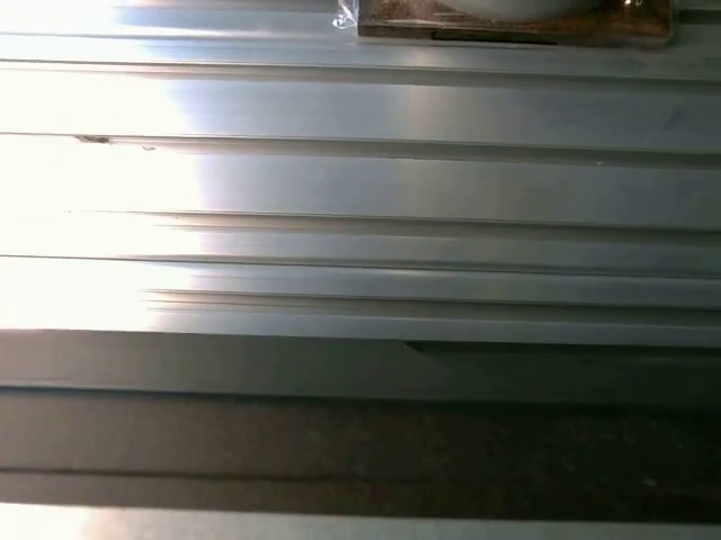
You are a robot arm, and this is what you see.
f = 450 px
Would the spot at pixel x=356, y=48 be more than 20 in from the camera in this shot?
no

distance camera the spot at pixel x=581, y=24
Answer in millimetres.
It's roughly 224 mm from the lens.

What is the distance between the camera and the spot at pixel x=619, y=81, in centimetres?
The depth is 22.9 cm.

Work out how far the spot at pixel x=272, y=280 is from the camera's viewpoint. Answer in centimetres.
Somewhere near 25.6 cm.

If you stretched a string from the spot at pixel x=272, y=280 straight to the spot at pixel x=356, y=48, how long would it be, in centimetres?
I get 13.3 cm.

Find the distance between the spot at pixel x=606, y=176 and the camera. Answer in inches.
The camera is 9.0 in from the spot at pixel x=606, y=176.

